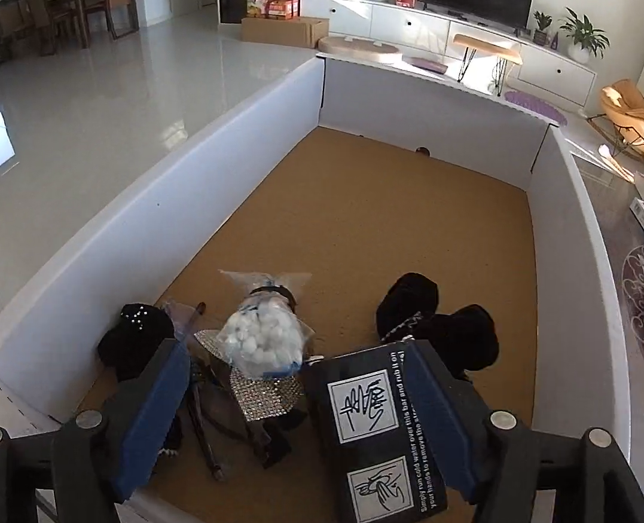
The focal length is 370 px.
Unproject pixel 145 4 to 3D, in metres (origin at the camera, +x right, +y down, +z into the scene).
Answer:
(-1.892, -2.848, 2.988)

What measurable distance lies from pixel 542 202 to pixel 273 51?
264.5cm

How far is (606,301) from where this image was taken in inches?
6.75

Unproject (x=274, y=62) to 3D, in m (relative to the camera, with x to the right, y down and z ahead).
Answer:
(-0.306, -1.357, 2.238)

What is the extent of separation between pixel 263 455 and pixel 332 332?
0.10 m

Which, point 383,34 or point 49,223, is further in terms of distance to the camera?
point 383,34

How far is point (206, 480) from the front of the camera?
173 millimetres

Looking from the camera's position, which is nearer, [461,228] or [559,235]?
[559,235]

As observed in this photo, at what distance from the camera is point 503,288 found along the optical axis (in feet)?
0.95

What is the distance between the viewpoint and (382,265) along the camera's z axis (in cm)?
29.6

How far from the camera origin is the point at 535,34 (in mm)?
2100

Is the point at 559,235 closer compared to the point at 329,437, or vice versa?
the point at 329,437

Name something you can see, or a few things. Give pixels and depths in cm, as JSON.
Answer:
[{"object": "white-walled box", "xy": [182, 159], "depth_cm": 23.2}, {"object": "black printed carton", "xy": [385, 440], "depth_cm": 15.0}]

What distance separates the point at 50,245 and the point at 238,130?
3.705 ft

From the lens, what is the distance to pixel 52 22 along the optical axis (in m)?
2.52

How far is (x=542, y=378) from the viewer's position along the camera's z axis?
0.22 metres

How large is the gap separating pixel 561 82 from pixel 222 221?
2972 mm

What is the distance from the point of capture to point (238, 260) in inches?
11.15
